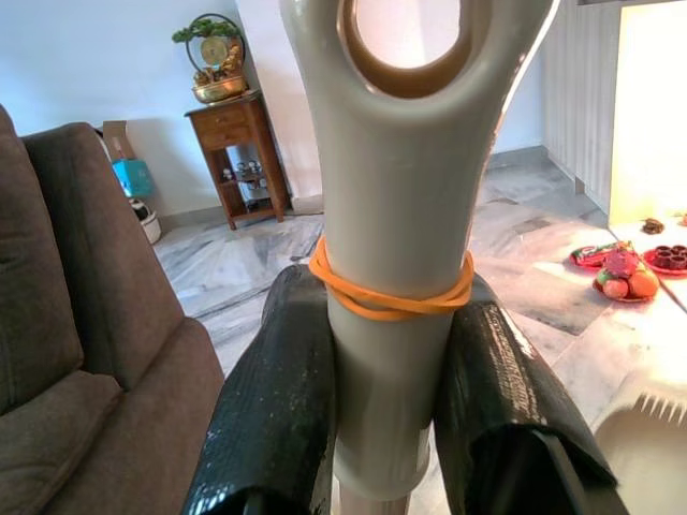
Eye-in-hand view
Looking at this photo, what's the depth of point (131,312) in centimetres? Use a full sentence.
=> In camera coordinates, point (131,312) has a depth of 75.9 centimeters.
Would the grey broom handle at (393,246) be more than 14 centimeters from the camera in this shot? Reply YES or NO.
=> NO.
Please report how much more distance separates the camera from point (666,303) than from point (100,298). In centimetres, please. Use a full sentence.
=> Subtracting the depth of point (100,298) from that of point (666,303) gives 47.1 centimeters.
Estimate the true distance between point (666,303) and the grey broom handle at (393,246). In centimetres, please. Use a full sentence.
=> distance from point (666,303) to the grey broom handle at (393,246) is roughly 145.0 centimeters
Please report the distance between the lens and point (595,372). In centimetres, please. Use a full sentence.
=> In camera coordinates, point (595,372) has a depth of 106.2 centimeters.
